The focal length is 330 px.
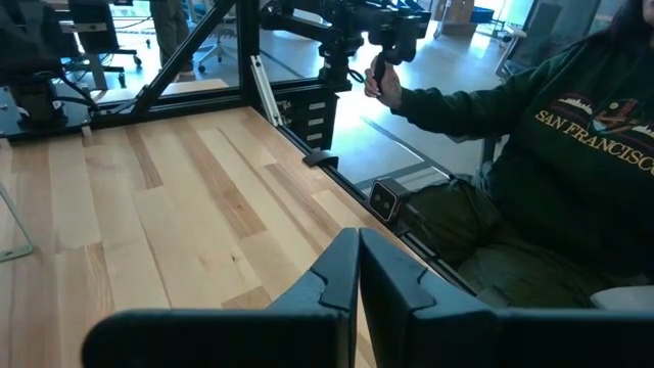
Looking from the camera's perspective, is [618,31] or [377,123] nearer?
[618,31]

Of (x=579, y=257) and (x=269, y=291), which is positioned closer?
(x=269, y=291)

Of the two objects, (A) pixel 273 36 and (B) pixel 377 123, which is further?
(A) pixel 273 36

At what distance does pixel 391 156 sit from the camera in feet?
7.50

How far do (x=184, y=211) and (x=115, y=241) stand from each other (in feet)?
0.30

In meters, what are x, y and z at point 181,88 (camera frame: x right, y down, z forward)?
(-0.354, -0.237, 0.788)

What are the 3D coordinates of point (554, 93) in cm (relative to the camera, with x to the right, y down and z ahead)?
(50.8, -21.2, 74.0)

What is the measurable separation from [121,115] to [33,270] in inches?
14.36

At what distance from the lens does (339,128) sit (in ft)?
8.40

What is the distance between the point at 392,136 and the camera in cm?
254.8

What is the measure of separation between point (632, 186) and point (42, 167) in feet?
3.31

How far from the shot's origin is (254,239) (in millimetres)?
437

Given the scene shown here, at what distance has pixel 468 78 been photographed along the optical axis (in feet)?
11.64

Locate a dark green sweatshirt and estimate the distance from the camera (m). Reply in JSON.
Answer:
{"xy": [552, 153], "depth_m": 0.711}

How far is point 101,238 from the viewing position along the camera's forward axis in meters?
0.41

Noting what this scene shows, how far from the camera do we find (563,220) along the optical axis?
0.69 metres

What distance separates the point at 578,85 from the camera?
2.299 ft

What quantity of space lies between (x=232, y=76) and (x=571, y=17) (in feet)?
9.22
